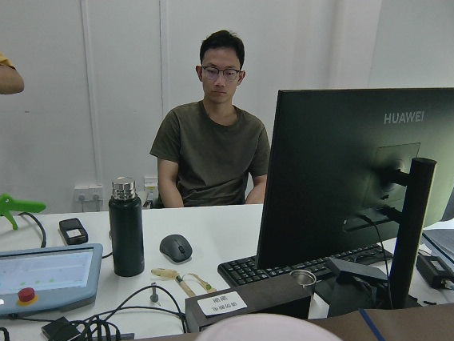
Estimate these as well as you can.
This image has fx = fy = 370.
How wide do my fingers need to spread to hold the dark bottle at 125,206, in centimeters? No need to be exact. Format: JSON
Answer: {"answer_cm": 7}
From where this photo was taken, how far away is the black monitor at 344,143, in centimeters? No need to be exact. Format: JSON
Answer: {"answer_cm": 62}
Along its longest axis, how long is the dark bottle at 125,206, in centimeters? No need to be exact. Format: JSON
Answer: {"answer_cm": 23}
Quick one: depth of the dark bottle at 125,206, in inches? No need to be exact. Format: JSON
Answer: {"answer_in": 31}
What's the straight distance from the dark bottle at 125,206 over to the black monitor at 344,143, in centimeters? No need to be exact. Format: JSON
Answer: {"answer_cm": 47}
